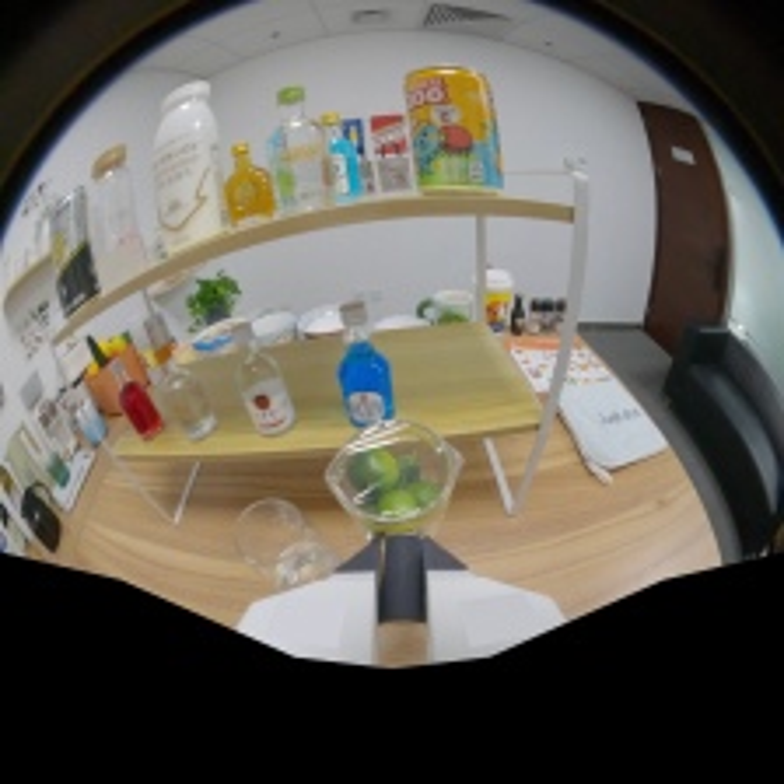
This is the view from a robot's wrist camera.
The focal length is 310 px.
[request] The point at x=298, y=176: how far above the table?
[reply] around 35.2cm
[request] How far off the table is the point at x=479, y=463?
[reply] around 0.0cm
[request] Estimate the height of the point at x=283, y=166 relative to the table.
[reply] around 36.1cm
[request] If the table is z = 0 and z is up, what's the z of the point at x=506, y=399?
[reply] around 15.9cm
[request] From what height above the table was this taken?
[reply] around 33.3cm
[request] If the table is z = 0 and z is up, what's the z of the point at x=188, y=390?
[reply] around 21.2cm
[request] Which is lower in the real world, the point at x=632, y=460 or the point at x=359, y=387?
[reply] the point at x=632, y=460
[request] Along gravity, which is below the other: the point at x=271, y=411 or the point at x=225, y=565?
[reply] the point at x=225, y=565
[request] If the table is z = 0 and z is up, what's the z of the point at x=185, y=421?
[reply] around 18.7cm
